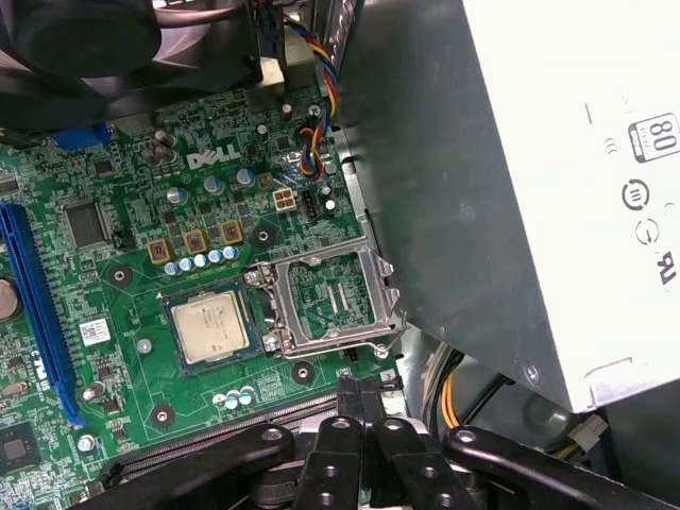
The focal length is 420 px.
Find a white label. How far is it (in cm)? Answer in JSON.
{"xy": [96, 329], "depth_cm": 21.0}
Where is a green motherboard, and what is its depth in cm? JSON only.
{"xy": [117, 217], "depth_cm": 21.2}
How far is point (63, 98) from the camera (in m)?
0.150
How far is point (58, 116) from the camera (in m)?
0.153
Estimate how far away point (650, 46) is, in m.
0.088
